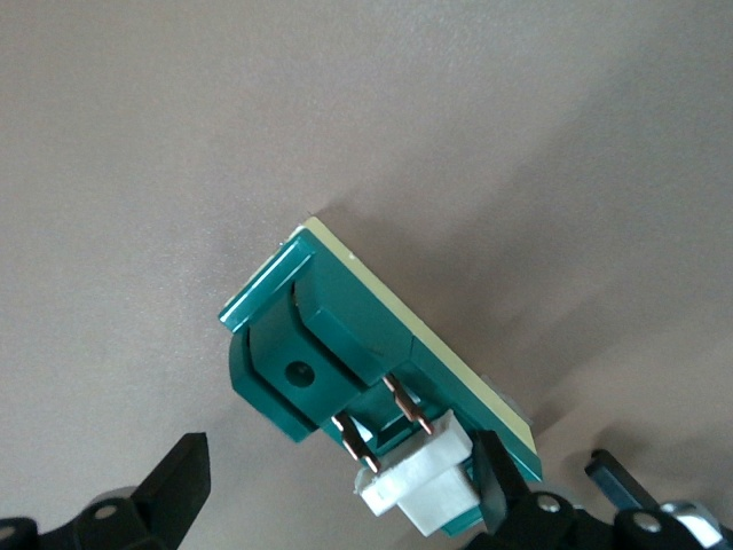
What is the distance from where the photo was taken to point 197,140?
0.507 ft

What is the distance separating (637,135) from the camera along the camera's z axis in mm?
140

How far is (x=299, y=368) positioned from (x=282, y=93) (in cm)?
9.0

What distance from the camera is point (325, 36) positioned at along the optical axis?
5.51 inches

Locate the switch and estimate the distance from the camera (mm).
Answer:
[345, 332], 120 mm

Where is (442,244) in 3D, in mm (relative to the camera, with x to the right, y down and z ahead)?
(26, -11, 157)

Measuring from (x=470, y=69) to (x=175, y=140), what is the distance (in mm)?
103

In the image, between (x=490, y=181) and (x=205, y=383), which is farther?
(x=205, y=383)

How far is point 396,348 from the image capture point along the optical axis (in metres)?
0.132

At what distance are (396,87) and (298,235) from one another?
5.7 cm

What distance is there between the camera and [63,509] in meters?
0.220

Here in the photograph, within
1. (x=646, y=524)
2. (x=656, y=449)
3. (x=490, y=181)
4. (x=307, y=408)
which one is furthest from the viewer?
(x=656, y=449)

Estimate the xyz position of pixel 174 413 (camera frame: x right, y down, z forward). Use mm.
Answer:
(-85, 60, 194)

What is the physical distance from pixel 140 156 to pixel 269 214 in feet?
0.167

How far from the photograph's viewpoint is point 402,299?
0.542 feet

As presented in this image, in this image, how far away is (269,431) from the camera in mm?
191

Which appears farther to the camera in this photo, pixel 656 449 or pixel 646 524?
pixel 656 449

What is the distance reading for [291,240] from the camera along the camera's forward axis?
14.0 cm
